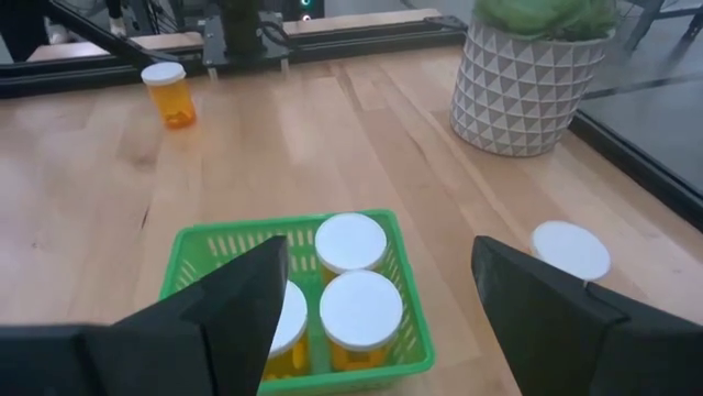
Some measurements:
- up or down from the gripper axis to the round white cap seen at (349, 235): Down.
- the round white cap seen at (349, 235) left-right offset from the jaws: 10mm to the left.
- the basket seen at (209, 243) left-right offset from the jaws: 109mm to the left.
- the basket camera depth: 251mm.
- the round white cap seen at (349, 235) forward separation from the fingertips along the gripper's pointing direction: 108mm.
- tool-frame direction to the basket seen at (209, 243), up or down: Down.
